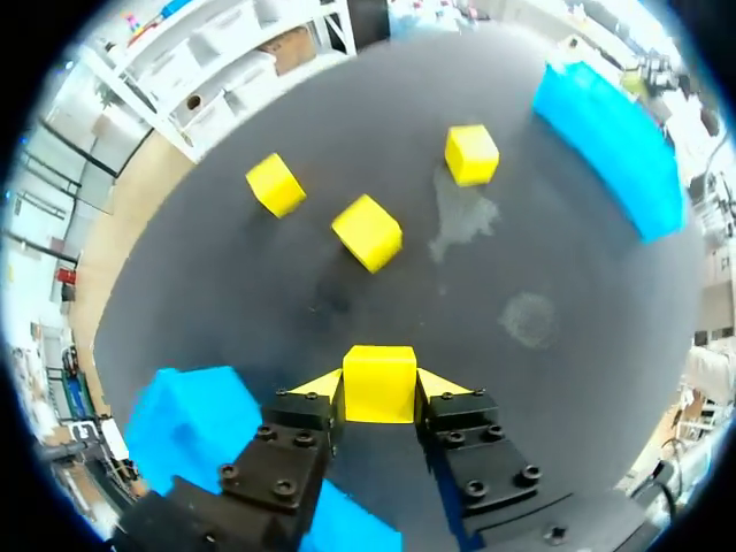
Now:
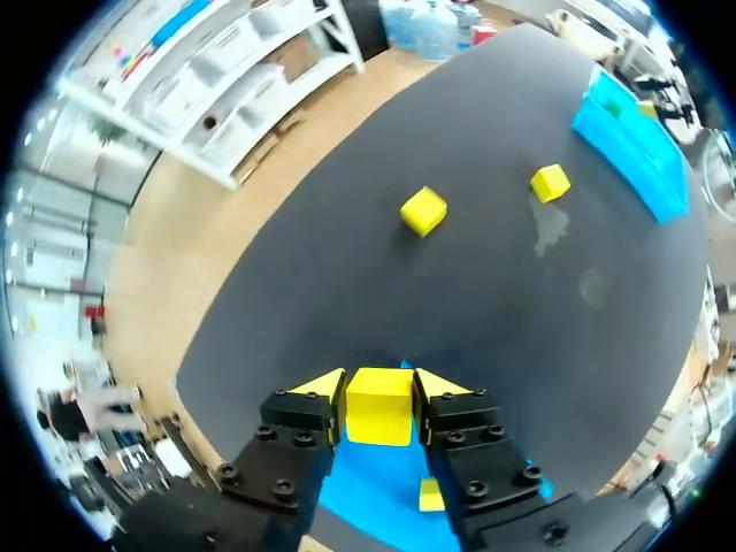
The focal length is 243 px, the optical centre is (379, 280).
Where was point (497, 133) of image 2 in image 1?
[415, 106]
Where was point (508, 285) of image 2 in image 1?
[374, 293]
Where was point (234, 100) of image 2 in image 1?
[222, 83]
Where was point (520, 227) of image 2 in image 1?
[411, 213]
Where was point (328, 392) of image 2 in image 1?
on the gripper
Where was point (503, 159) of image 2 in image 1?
[412, 131]
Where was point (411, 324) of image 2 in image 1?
[242, 323]
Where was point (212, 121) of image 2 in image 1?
[196, 101]
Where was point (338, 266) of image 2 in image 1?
[197, 245]
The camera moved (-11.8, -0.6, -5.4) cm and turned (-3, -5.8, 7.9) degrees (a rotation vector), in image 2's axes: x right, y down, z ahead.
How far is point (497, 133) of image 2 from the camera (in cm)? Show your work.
In image 1: (415, 106)
Lens distortion: too large to triangulate
Depth by eye ≈ 23.7 cm
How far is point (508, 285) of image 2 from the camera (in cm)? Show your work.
In image 1: (374, 293)
Lens distortion: too large to triangulate
Depth by eye ≈ 22.1 cm
